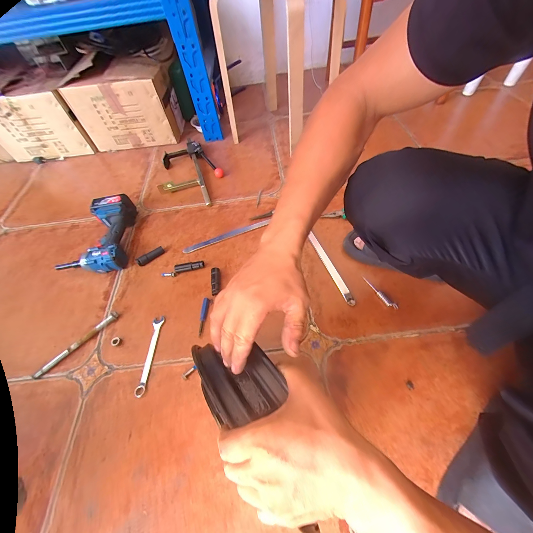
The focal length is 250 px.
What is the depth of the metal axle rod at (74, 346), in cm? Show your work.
Edges: (34, 379), (117, 313)
Physical size across the line of sight ≈ 25.0 cm
Size in the image = sqrt((117 - 34)^2 + (379 - 313)^2) = 106 px
Depth = focal length * physical size / size in the image = 250 * 25.0 / 106 = 59.0 cm
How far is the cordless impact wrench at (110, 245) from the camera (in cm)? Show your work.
Edges: (127, 195), (85, 269)
Physical size across the line of sight ≈ 25.5 cm
Size in the image = sqrt((127 - 85)^2 + (269 - 195)^2) = 85 px
Depth = focal length * physical size / size in the image = 250 * 25.5 / 85 = 75.0 cm
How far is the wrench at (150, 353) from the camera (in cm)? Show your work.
Edges: (160, 317), (137, 398)
Physical size across the line of sight ≈ 18.9 cm
Size in the image = sqrt((160 - 137)^2 + (398 - 317)^2) = 84 px
Depth = focal length * physical size / size in the image = 250 * 18.9 / 84 = 56.2 cm
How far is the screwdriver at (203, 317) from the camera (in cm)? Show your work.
Edges: (207, 297), (199, 337)
Physical size across the line of sight ≈ 9.7 cm
Size in the image = sqrt((207 - 199)^2 + (337 - 297)^2) = 41 px
Depth = focal length * physical size / size in the image = 250 * 9.7 / 41 = 59.1 cm
